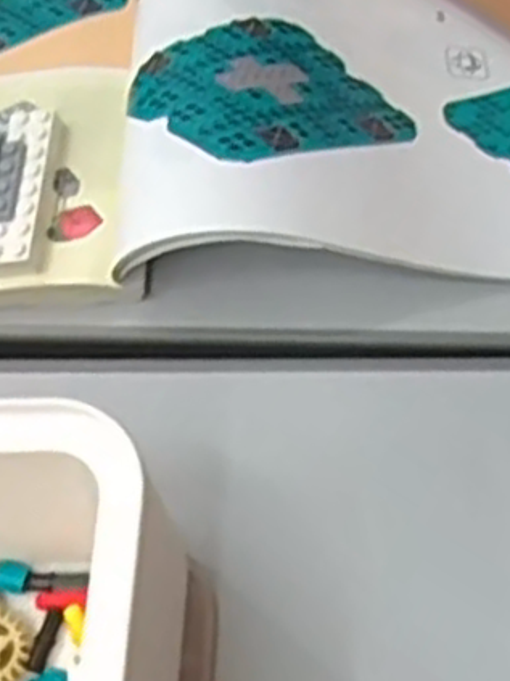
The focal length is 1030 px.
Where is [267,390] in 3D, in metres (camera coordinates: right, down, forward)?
(0.004, 0.015, 0.335)

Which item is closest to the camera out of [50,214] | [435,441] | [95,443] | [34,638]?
[95,443]

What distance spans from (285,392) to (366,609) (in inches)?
2.79

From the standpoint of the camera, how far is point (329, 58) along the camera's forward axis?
368 millimetres

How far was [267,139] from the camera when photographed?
340 millimetres

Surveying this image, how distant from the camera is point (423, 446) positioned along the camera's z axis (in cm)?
32.3

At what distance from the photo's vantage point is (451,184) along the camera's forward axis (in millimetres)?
356

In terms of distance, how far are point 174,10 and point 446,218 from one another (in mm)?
128

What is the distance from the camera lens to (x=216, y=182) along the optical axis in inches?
13.08

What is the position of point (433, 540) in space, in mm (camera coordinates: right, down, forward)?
(52, 57, 308)

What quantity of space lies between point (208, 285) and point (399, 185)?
7.3 centimetres

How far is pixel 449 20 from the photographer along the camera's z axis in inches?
15.70

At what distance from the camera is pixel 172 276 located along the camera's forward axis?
1.161 feet

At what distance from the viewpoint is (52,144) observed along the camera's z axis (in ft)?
1.201

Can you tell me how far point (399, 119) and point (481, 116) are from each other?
0.115ft

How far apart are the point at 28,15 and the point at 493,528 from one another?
0.266 m

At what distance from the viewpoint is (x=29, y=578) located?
0.298 metres

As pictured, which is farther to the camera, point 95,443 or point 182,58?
point 182,58

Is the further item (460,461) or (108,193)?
(108,193)

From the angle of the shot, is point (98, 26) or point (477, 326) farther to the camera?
point (98, 26)

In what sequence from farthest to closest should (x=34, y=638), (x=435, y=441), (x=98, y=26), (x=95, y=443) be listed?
(x=98, y=26), (x=435, y=441), (x=34, y=638), (x=95, y=443)

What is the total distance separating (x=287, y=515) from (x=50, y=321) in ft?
0.345

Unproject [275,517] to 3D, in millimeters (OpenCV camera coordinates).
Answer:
(7, 51, 313)
